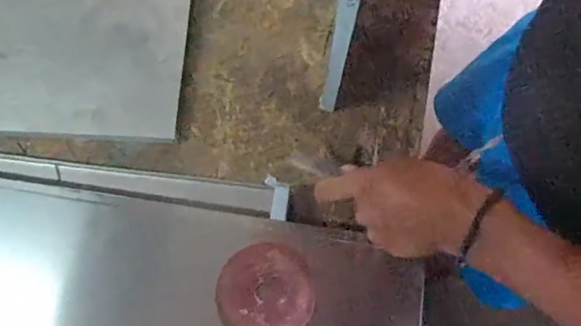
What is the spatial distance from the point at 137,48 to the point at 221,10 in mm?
108

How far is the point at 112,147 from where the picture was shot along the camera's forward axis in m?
0.54

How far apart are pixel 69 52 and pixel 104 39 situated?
4.3cm

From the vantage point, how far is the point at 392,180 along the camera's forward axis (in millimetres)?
400

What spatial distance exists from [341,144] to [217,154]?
0.450 ft

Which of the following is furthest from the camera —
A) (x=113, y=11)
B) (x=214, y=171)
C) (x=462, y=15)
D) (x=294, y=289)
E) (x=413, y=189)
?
(x=462, y=15)

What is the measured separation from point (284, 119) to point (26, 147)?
289mm

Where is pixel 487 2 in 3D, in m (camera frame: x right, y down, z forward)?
(0.607, -0.496, 1.469)

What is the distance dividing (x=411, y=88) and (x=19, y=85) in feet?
1.47

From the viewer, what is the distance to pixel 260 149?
0.53 meters

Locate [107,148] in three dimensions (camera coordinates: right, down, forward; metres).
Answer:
(-0.203, -0.016, 0.543)

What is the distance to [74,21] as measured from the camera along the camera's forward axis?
1.937 ft

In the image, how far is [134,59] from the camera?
57.0cm

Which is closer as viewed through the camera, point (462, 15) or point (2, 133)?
point (2, 133)

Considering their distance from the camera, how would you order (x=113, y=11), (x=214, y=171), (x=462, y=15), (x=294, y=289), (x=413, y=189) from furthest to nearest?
(x=462, y=15) → (x=113, y=11) → (x=214, y=171) → (x=294, y=289) → (x=413, y=189)

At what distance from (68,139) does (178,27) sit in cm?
17.9

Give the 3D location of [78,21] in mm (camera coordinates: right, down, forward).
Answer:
(-254, -170, 590)

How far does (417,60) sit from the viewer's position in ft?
1.80

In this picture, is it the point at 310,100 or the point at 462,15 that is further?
the point at 462,15

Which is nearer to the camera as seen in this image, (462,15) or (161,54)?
(161,54)

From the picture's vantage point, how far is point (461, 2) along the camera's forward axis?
4.872 ft

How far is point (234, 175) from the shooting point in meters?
0.53

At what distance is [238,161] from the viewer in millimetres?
531
